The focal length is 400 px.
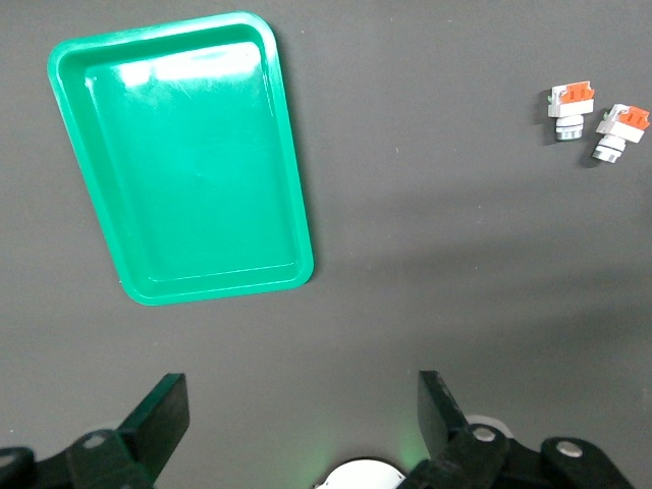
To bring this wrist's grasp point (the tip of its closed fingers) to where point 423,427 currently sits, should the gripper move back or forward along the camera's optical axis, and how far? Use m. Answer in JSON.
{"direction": "back", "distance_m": 0.020}

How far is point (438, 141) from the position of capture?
1.612 ft

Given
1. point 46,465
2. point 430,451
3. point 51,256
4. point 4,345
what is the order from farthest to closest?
point 4,345
point 51,256
point 430,451
point 46,465

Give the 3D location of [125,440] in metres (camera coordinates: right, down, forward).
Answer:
(-0.058, 0.055, 0.111)

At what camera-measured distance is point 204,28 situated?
0.430 metres

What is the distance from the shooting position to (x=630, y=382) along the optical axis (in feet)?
1.985

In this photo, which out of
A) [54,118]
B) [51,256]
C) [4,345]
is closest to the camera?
[54,118]

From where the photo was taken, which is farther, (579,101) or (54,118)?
(54,118)

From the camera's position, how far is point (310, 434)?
25.76 inches

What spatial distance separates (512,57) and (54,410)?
0.852 meters

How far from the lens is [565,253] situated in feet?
1.761

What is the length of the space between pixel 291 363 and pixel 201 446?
23.6 cm

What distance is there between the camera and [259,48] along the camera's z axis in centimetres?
45.5

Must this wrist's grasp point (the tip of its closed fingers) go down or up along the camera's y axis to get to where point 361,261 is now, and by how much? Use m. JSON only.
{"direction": "up", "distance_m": 0.045}

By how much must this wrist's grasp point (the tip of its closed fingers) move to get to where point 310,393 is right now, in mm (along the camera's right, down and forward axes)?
(-20, 168, 462)

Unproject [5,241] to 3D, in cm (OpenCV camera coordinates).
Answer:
(-45.4, -1.0, 54.9)

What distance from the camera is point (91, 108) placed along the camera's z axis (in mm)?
482

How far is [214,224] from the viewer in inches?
20.97

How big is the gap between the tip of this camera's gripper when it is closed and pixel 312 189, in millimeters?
378

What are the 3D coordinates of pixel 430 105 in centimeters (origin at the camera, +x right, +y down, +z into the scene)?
(12.3, -17.4, 47.8)

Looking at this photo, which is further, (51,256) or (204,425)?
(204,425)

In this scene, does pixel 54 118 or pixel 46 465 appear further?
pixel 54 118

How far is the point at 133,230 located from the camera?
20.99 inches

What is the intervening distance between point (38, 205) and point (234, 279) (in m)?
0.284

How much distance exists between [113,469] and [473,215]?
19.83 inches

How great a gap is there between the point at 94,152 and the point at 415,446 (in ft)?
2.135

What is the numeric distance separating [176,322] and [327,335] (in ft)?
0.741
